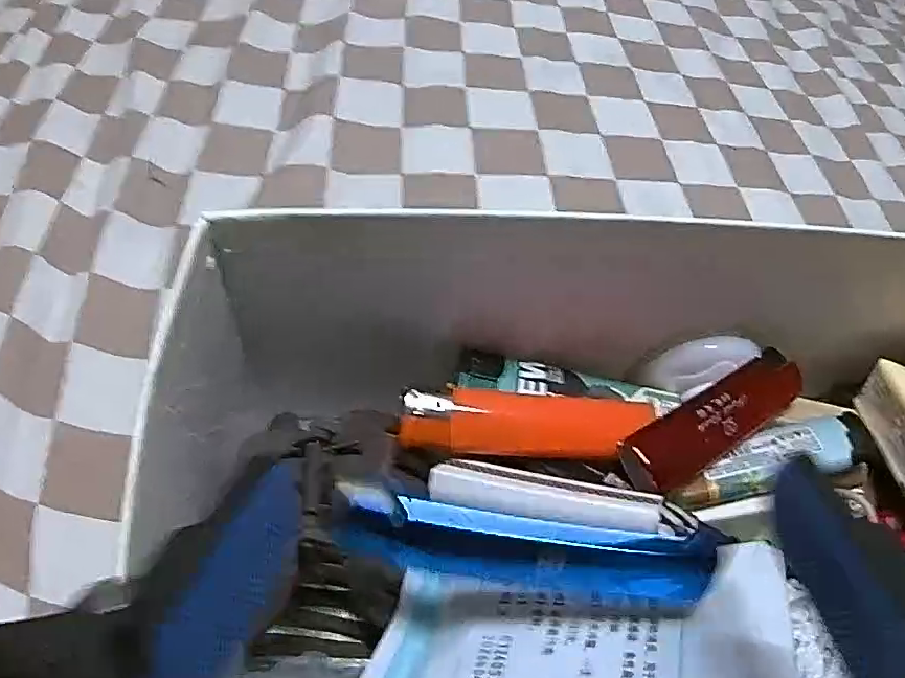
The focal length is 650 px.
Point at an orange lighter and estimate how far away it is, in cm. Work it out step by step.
Location: (534, 430)
Opposite edges: (401, 419), (636, 430)
Span in the image = √((636 - 401)² + (430 - 419)²) = 235 px
Actual span ≈ 7.3 cm
Depth = focal length × actual span / span in the image = 650 × 7.3 / 235 = 20.2 cm
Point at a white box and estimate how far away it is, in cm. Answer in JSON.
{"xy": [586, 280], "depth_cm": 19.6}
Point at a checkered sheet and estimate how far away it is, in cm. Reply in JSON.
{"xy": [429, 71], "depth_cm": 39.0}
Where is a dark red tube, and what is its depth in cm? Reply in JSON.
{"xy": [711, 421], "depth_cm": 20.1}
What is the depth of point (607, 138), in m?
0.38
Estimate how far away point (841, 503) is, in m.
0.09
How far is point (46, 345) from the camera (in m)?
0.23
